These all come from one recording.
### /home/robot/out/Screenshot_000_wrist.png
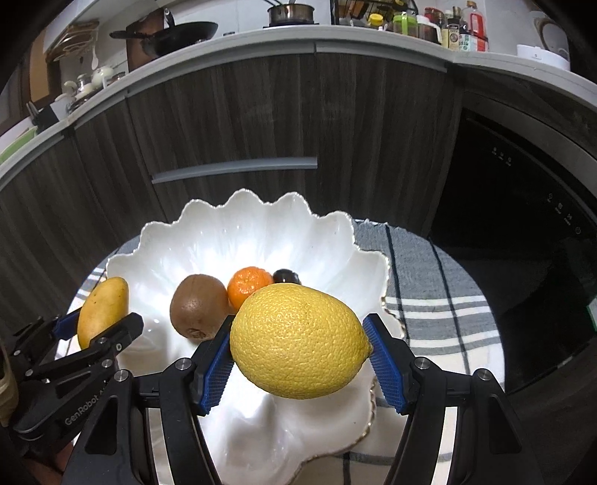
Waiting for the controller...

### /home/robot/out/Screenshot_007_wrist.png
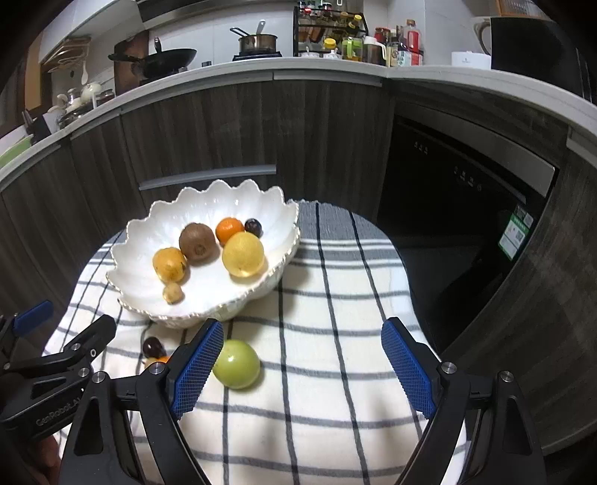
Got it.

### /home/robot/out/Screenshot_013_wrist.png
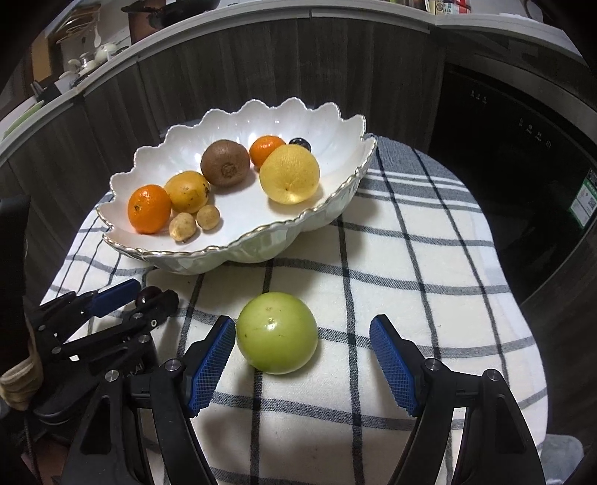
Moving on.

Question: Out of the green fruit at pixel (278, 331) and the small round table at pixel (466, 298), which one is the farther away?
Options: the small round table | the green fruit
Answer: the small round table

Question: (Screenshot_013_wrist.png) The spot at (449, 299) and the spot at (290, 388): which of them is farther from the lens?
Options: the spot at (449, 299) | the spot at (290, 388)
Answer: the spot at (449, 299)

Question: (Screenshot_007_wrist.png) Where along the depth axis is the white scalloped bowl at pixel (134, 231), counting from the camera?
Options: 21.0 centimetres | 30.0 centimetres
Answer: 30.0 centimetres

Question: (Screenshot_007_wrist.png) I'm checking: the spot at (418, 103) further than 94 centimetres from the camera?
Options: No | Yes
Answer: No

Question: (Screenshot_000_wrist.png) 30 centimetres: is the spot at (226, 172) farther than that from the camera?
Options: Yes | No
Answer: Yes

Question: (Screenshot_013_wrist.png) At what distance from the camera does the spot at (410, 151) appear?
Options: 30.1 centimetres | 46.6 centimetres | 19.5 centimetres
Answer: 30.1 centimetres

